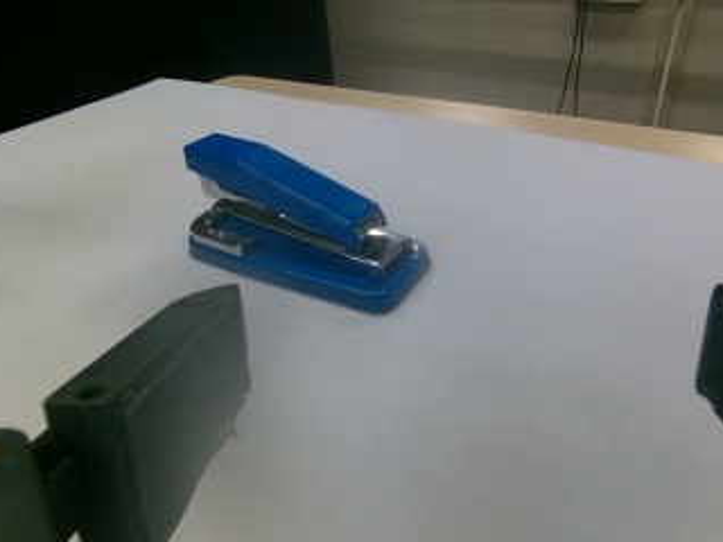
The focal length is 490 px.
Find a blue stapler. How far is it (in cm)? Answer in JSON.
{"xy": [288, 231], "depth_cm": 24.5}
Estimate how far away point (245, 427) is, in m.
0.181
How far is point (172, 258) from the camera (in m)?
0.273
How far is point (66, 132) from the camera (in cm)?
45.1
